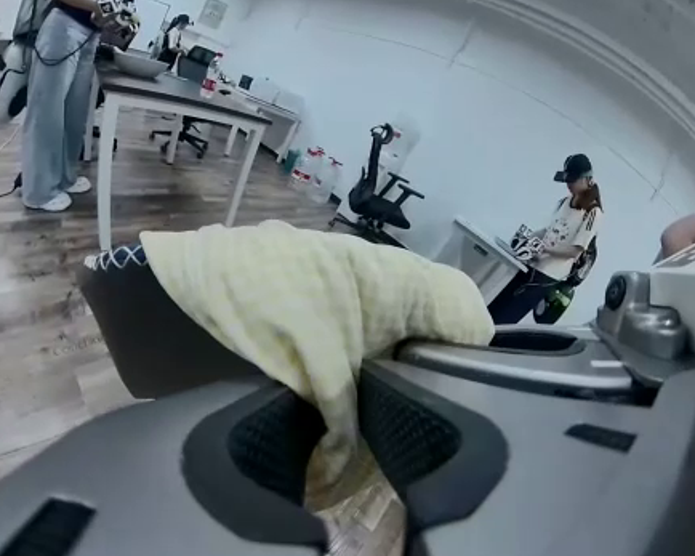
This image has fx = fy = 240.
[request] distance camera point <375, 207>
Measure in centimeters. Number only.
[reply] 191.5
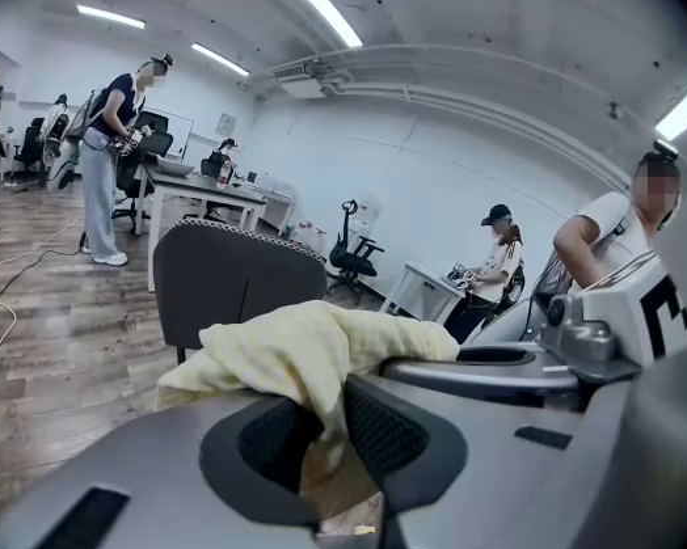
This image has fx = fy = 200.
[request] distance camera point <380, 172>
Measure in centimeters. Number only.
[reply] 267.2
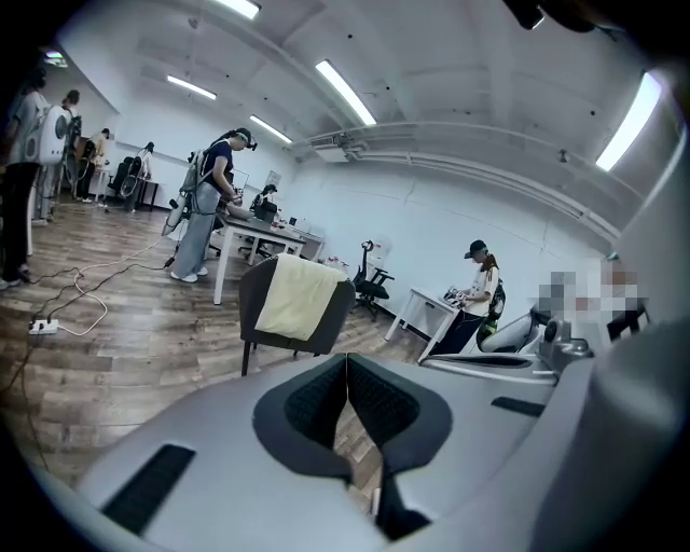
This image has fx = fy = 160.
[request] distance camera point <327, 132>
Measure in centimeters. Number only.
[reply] 332.7
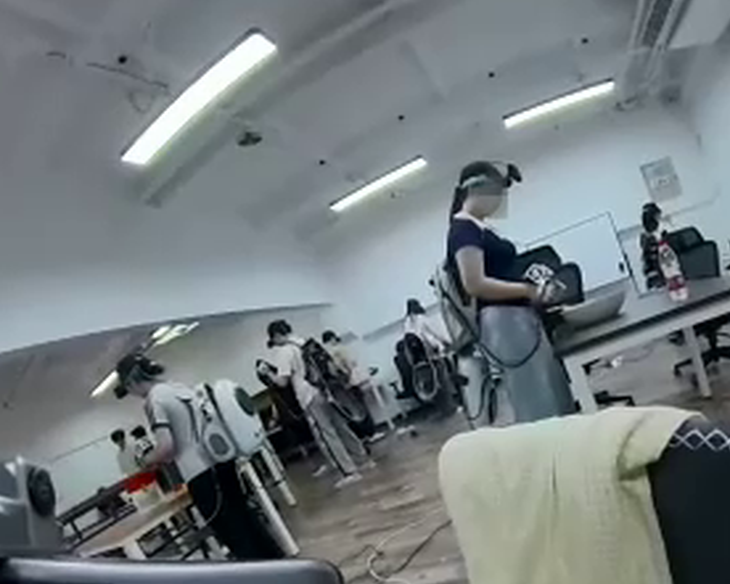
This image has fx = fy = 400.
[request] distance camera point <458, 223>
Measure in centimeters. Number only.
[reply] 161.5
